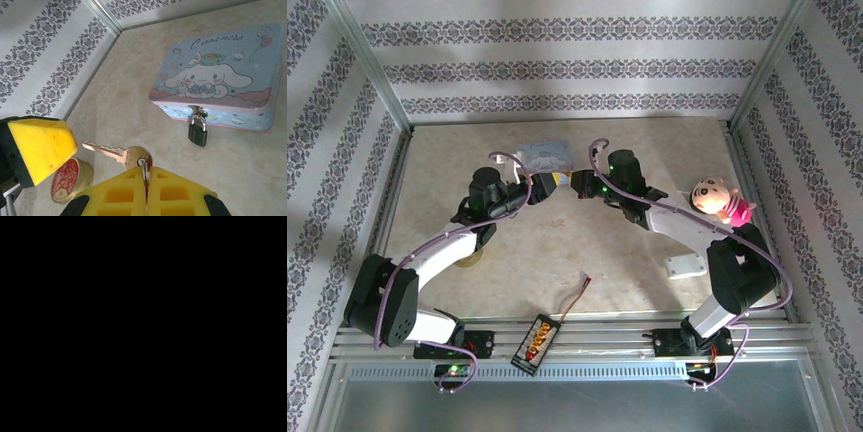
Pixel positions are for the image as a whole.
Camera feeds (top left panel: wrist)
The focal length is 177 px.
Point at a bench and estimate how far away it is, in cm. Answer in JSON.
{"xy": [134, 90], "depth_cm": 46.5}
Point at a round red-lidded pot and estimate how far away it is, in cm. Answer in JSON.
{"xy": [67, 180], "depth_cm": 38.2}
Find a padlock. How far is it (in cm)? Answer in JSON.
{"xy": [197, 131], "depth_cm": 27.1}
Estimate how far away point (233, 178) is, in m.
0.237
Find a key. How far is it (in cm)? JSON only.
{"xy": [117, 153], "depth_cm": 10.2}
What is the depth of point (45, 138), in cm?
13.4
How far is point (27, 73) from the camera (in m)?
0.567
